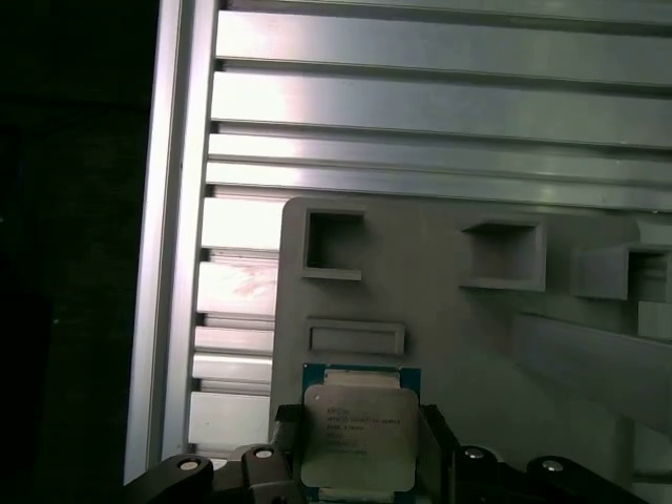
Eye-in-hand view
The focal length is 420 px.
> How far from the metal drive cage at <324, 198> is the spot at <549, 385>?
no metal drive cage in this image
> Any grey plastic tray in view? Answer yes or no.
yes
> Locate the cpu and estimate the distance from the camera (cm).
<355, 439>, 15.1 cm
